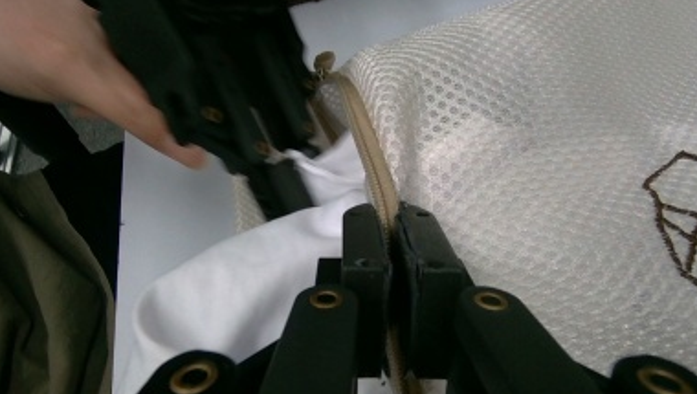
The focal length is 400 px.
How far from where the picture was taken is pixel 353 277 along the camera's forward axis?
0.077 m

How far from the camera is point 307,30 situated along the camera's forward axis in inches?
11.96

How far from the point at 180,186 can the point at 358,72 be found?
153mm

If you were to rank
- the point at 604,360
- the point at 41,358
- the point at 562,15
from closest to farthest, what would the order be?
the point at 604,360 → the point at 562,15 → the point at 41,358

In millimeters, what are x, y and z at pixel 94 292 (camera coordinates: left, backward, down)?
(226, -349, 85)

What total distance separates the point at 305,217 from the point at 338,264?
2.71 inches

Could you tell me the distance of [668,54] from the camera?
21.6 centimetres

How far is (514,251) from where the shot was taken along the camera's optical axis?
16.9cm

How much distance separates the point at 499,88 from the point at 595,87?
57 millimetres

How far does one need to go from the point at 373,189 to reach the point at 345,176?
0.039 meters

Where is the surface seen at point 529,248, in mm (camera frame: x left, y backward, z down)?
(-77, -170, 22)

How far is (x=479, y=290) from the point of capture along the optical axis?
7.3cm

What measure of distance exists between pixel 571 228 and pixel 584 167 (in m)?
0.033

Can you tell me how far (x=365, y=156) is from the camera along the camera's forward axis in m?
0.143

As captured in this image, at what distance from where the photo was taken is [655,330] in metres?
0.164

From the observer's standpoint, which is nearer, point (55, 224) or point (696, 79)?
point (696, 79)

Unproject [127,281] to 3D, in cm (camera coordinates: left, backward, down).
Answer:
(13.5, -24.0, 5.2)

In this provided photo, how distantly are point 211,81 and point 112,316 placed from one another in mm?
297

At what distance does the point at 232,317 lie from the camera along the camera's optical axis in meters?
0.140

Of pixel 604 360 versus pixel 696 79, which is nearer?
pixel 604 360

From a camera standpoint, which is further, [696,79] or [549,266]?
[696,79]

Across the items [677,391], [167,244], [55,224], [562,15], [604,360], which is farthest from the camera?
[55,224]

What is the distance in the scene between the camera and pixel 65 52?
15.3 centimetres
